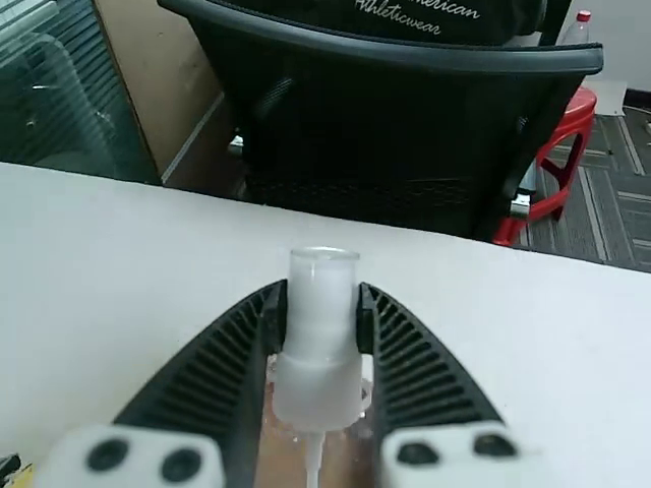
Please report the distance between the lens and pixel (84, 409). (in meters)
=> about 0.453 m
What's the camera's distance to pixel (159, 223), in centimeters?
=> about 64.9 cm
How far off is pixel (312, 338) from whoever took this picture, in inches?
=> about 5.5 in
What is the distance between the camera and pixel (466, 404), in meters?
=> about 0.089 m
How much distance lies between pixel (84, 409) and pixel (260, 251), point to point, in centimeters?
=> about 27.0 cm
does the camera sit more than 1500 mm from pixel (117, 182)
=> nope
